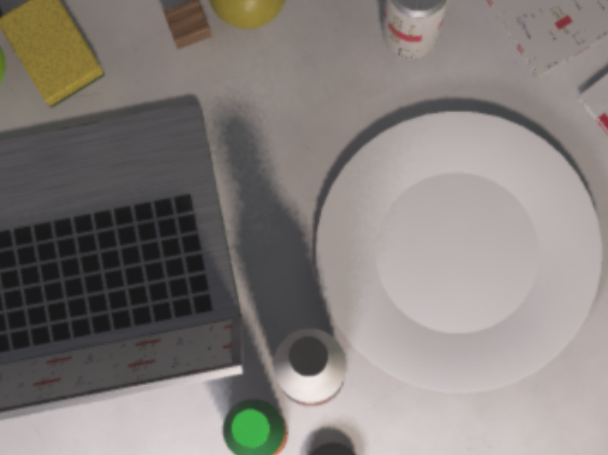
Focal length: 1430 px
| range to the bottle at (255, 430) | 1.14 m |
| direct distance the bottle at (255, 430)–the block at (188, 24) | 0.41 m |
| measured distance the sponge at (50, 47) to pixel (196, 141) | 0.16 m |
| sensor-to-block at (188, 24) distance | 1.34 m |
| the sponge at (50, 47) distance from lens | 1.34 m |
| pixel (90, 308) depth (from camera) | 1.31 m |
